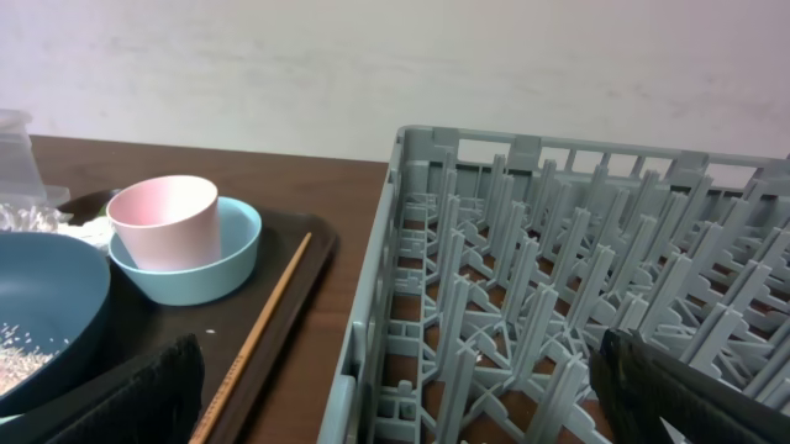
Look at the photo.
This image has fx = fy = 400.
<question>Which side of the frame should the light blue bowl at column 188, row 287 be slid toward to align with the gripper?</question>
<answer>Right</answer>
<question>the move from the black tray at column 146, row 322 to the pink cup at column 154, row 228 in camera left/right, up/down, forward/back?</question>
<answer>Right 28 mm; up 74 mm; back 36 mm</answer>
